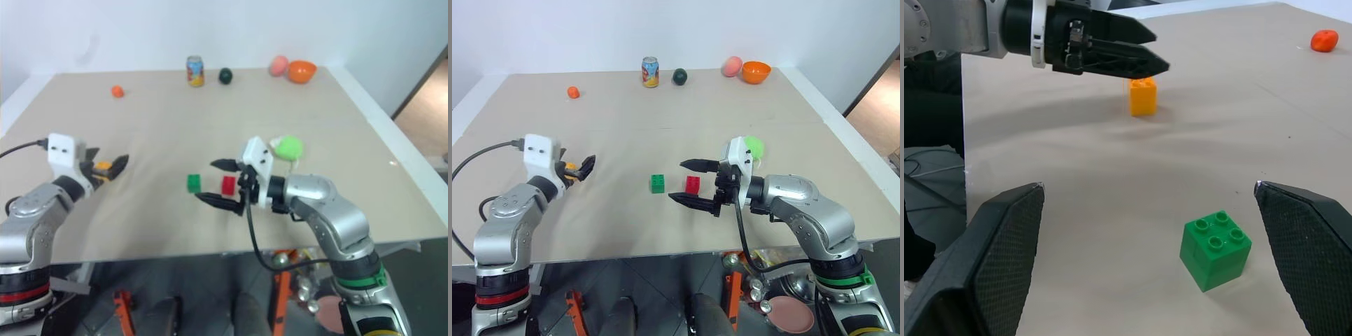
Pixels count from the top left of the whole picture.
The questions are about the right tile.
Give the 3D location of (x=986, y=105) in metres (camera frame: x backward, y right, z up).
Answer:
(-0.395, -0.179, 0.079)

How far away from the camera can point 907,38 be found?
220 mm

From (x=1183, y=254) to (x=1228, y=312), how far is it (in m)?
0.04

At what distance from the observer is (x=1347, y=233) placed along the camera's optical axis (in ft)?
0.22

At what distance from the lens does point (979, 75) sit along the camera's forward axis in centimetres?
46.9

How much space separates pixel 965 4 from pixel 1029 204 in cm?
20.7

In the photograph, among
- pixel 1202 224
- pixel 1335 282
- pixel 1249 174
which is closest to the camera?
pixel 1335 282

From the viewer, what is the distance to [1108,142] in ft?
1.09

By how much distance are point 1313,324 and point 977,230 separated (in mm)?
79

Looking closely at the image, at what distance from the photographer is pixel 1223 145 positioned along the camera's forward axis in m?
0.33

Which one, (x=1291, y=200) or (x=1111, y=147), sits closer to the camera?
(x=1291, y=200)

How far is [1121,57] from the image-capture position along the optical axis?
0.830ft

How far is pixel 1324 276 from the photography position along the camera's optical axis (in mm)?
70

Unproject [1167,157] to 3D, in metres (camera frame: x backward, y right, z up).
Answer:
(-0.314, 0.039, 0.010)

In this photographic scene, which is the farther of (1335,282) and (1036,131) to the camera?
(1036,131)

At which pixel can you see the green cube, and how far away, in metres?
(1214, 249), 0.189 metres

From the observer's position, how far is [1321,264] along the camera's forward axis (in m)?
0.07

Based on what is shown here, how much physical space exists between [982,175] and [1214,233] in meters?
0.22
